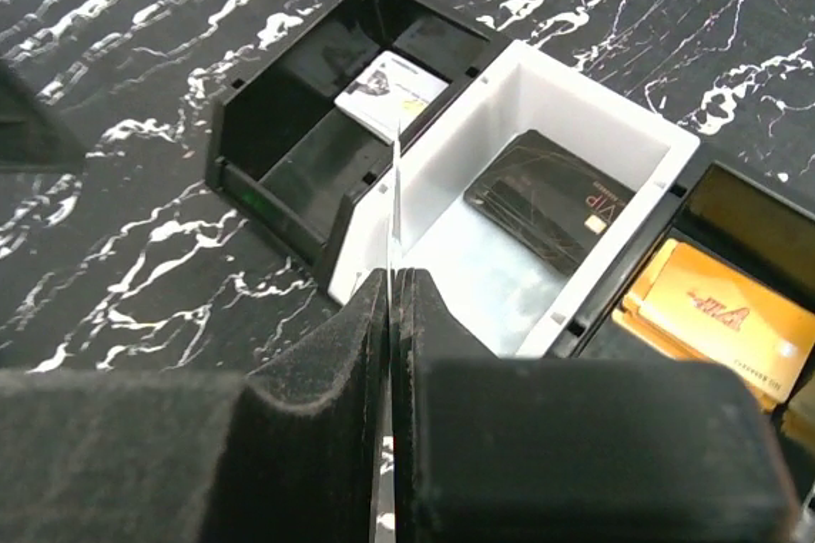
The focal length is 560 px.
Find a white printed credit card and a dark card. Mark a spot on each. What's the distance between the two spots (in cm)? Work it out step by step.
White printed credit card: at (393, 89), depth ≈ 40.5 cm
Dark card: at (546, 195), depth ≈ 35.5 cm
Gap across the image ≈ 12.7 cm
Depth gap = 40.5 - 35.5 = 5.0 cm
Straight-line distance = √(gap across the image² + depth gap²) = √(12.7² + 5.0²) = 13.6 cm
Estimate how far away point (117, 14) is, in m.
0.500
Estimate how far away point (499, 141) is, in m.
0.369
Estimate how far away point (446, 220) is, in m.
0.370
